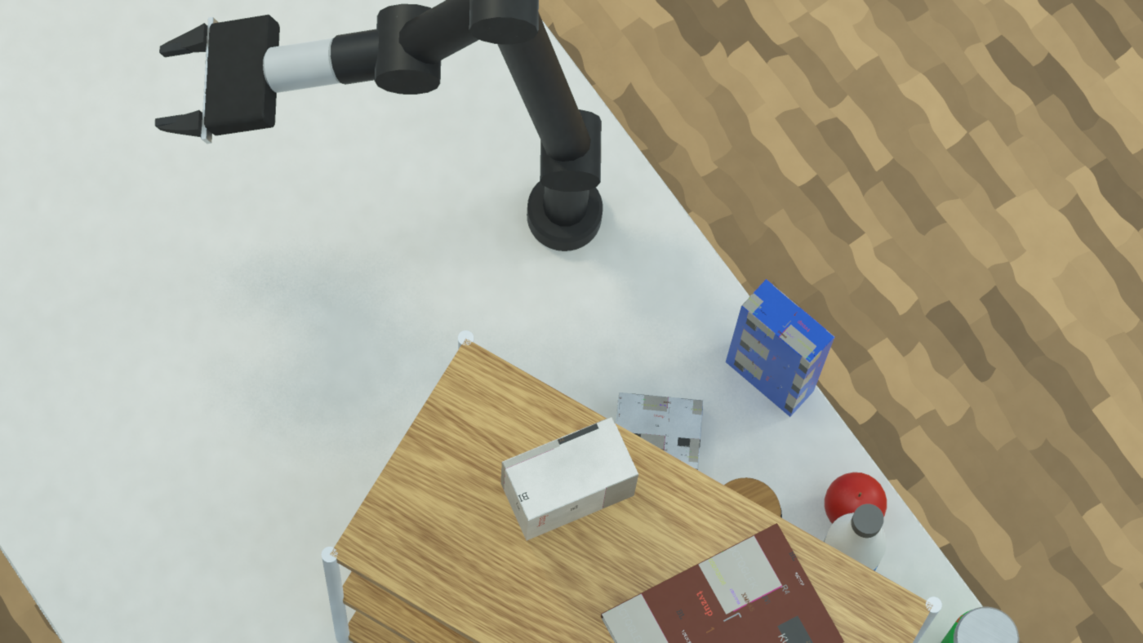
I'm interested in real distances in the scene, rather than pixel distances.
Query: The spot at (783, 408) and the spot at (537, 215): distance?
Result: approx. 0.33 meters
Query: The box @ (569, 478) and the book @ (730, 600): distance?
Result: approx. 0.19 meters
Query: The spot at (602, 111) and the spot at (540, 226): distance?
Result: approx. 0.17 meters
